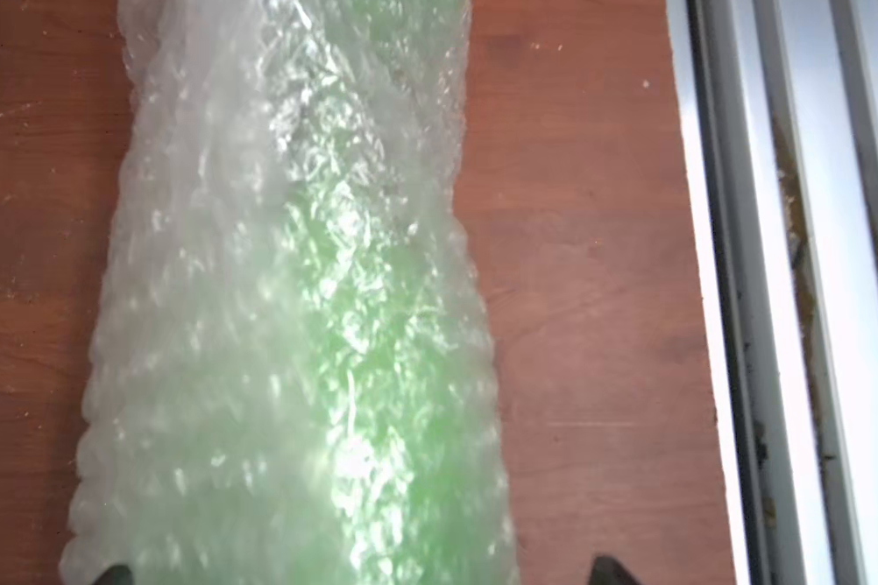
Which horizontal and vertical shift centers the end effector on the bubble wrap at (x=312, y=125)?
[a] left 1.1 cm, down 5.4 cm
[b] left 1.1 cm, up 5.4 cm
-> [b]
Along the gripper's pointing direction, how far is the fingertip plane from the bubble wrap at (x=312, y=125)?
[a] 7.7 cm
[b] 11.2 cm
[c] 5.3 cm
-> [c]
